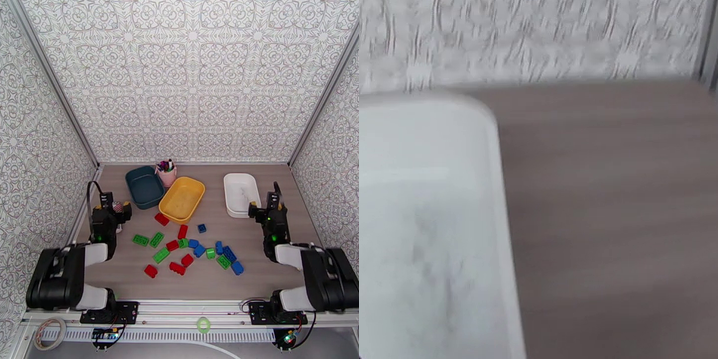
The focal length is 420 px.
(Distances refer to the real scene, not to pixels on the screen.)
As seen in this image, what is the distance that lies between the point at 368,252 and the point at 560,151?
0.569 ft

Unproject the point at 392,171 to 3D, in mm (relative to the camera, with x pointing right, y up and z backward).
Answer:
(-111, 6, -305)

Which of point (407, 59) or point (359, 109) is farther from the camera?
point (407, 59)

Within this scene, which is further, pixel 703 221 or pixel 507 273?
pixel 703 221

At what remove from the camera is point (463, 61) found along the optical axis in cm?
44.9

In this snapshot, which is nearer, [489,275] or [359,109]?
[489,275]

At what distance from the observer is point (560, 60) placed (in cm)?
46.8

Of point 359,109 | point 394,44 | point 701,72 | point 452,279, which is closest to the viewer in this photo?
point 452,279

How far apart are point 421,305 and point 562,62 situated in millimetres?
334

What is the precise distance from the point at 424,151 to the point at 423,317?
0.128 metres

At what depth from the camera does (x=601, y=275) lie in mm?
251

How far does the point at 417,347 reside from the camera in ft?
0.674

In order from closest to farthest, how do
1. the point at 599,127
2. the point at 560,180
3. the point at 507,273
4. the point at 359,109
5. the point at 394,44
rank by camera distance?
the point at 507,273
the point at 359,109
the point at 560,180
the point at 599,127
the point at 394,44

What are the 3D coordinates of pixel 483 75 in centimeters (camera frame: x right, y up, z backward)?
(-6.2, 11.4, -45.2)

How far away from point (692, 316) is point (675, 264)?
41mm

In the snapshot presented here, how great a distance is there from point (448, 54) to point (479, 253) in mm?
269

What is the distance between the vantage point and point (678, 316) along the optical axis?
0.226 metres

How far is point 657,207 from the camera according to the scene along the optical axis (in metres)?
0.296

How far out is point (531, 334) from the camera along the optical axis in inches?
8.66

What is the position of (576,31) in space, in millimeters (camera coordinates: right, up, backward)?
(42, 166, -447)

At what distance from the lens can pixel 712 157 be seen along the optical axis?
34.3cm

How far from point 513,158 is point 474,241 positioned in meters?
0.097

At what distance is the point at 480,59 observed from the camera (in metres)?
0.452
